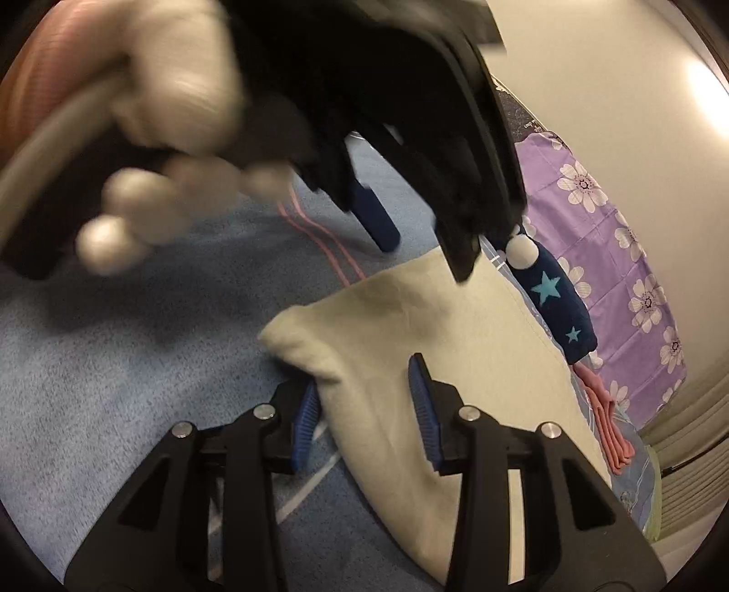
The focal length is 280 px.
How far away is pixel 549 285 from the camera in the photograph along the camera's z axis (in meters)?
0.40

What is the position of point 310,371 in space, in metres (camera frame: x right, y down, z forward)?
(-0.021, 0.030, 0.099)

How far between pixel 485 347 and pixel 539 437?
4.92 inches

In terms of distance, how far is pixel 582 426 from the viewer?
0.24m

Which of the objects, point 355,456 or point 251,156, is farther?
point 355,456

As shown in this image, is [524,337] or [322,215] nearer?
[322,215]

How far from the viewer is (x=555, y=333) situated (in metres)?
0.38

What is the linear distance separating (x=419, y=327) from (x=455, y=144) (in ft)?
0.36

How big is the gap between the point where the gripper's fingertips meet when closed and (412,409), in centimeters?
2.9

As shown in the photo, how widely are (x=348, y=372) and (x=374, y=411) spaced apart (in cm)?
1.9

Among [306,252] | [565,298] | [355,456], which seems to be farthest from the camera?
[565,298]

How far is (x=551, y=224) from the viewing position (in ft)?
2.90

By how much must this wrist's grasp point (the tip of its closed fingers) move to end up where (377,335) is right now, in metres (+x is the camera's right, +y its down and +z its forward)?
(0.005, -0.015, 0.003)

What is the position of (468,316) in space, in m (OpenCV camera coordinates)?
(0.074, 0.019, 0.194)

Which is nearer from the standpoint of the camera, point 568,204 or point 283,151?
point 283,151

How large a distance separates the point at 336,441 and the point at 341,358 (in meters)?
0.03

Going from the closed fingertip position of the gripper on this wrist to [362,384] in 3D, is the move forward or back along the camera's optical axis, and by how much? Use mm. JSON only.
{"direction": "back", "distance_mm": 22}

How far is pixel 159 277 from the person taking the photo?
0.10 meters

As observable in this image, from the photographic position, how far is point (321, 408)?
0.326 ft

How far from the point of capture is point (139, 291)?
3.44 inches

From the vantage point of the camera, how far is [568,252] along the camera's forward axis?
0.86 m

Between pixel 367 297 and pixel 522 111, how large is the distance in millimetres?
1324

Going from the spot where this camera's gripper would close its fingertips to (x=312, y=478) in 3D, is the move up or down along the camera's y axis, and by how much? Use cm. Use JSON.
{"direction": "down", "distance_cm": 3.2}

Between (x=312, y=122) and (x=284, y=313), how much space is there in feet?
0.24

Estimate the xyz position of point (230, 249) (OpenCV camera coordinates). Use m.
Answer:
(-0.068, -0.020, 0.129)

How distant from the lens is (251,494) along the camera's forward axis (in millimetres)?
47

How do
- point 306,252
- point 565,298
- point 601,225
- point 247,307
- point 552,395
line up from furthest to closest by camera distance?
1. point 601,225
2. point 565,298
3. point 552,395
4. point 306,252
5. point 247,307
